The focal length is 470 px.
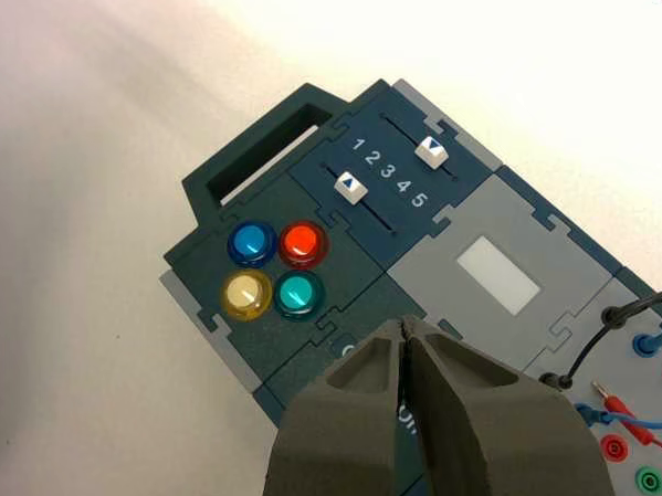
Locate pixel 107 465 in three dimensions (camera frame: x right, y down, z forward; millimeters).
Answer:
(-167, 164, 368)

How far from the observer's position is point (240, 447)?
357mm

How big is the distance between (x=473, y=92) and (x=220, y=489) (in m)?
0.39

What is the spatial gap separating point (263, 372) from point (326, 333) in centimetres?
4.4

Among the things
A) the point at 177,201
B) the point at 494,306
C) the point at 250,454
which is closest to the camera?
the point at 494,306

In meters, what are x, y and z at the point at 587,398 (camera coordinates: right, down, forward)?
(0.145, 0.085, 0.252)

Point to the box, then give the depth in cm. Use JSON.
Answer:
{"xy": [441, 234], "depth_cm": 29.4}

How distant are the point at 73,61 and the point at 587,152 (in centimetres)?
51.1

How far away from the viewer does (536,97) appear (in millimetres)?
416

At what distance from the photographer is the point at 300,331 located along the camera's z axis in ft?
0.94

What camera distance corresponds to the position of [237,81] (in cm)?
46.9

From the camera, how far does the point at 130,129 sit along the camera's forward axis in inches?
18.38

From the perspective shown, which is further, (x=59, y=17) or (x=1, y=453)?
(x=59, y=17)

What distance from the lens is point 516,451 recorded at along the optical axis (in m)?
0.07

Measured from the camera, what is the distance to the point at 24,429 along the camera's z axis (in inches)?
15.21

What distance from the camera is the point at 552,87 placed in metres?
0.42

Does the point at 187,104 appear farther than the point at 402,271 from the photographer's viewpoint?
Yes

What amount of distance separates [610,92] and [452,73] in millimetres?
146
